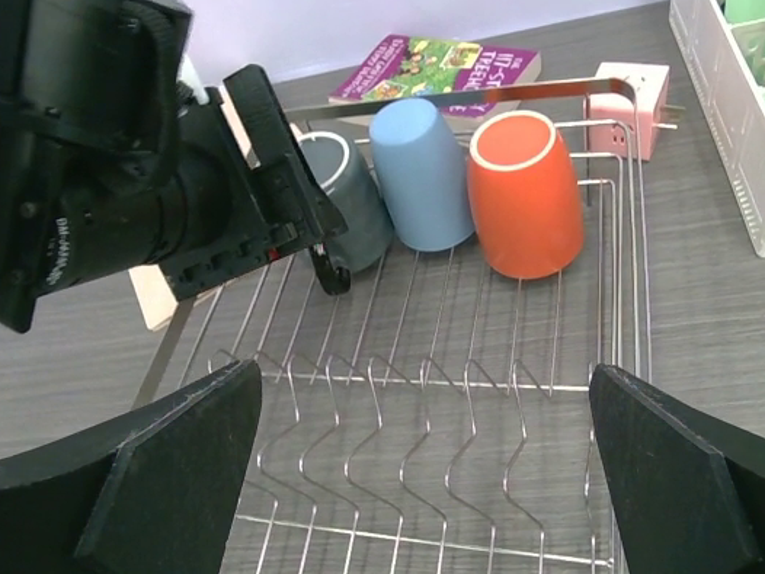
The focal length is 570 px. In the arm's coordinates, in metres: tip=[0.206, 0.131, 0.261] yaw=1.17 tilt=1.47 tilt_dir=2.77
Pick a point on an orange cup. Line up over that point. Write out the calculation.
Orange cup: pixel (524, 189)
Where the gripper would land: (535, 561)
Error right in the picture ≈ 0.024 m
Error up in the picture ≈ 0.207 m
Picture right, in the arm's axes = (cos(yaw), sin(yaw)) = (cos(1.17), sin(1.17)) = (0.390, 0.921)
Picture up, in the arm's axes = (-sin(yaw), cos(yaw)) = (-0.921, 0.390)
Move = error right · picture right + error up · picture up = 0.024 · (0.390, 0.921) + 0.207 · (-0.921, 0.390) = (-0.181, 0.103) m
Goal = tip + move = (0.206, 0.131) + (-0.181, 0.103) = (0.025, 0.234) m
Distance to move = √((-0.181)² + 0.103²) = 0.208 m
Lined up before moving (within 0.02 m)? 0.208 ≥ 0.02, so no
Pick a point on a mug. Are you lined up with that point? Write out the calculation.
Mug: pixel (339, 167)
Where the gripper would land: (535, 561)
Error right in the picture ≈ -0.109 m
Error up in the picture ≈ 0.258 m
Picture right, in the arm's axes = (cos(yaw), sin(yaw)) = (cos(1.17), sin(1.17)) = (0.390, 0.921)
Picture up, in the arm's axes = (-sin(yaw), cos(yaw)) = (-0.921, 0.390)
Move = error right · picture right + error up · picture up = -0.109 · (0.390, 0.921) + 0.258 · (-0.921, 0.390) = (-0.280, 0.000) m
Goal = tip + move = (0.206, 0.131) + (-0.280, 0.000) = (-0.074, 0.131) m
Distance to move = √((-0.280)² + 0.000²) = 0.280 m
Lined up (within 0.02 m)? 0.280 ≥ 0.02, so no
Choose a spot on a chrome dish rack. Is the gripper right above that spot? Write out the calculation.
Chrome dish rack: pixel (423, 516)
Where the gripper would land: (535, 561)
Error right in the picture ≈ -0.072 m
Error up in the picture ≈ 0.032 m
Picture right, in the arm's axes = (cos(yaw), sin(yaw)) = (cos(1.17), sin(1.17)) = (0.390, 0.921)
Picture up, in the arm's axes = (-sin(yaw), cos(yaw)) = (-0.921, 0.390)
Move = error right · picture right + error up · picture up = -0.072 · (0.390, 0.921) + 0.032 · (-0.921, 0.390) = (-0.058, -0.054) m
Goal = tip + move = (0.206, 0.131) + (-0.058, -0.054) = (0.148, 0.077) m
Distance to move = √((-0.058)² + (-0.054)²) = 0.079 m
Lined up (within 0.02 m)? 0.079 ≥ 0.02, so no
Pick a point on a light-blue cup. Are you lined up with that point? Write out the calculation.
Light-blue cup: pixel (421, 160)
Where the gripper would land: (535, 561)
Error right in the picture ≈ -0.046 m
Error up in the picture ≈ 0.253 m
Picture right, in the arm's axes = (cos(yaw), sin(yaw)) = (cos(1.17), sin(1.17)) = (0.390, 0.921)
Picture up, in the arm's axes = (-sin(yaw), cos(yaw)) = (-0.921, 0.390)
Move = error right · picture right + error up · picture up = -0.046 · (0.390, 0.921) + 0.253 · (-0.921, 0.390) = (-0.251, 0.056) m
Goal = tip + move = (0.206, 0.131) + (-0.251, 0.056) = (-0.045, 0.187) m
Distance to move = √((-0.251)² + 0.056²) = 0.257 m
Lined up (within 0.02 m)? 0.257 ≥ 0.02, so no
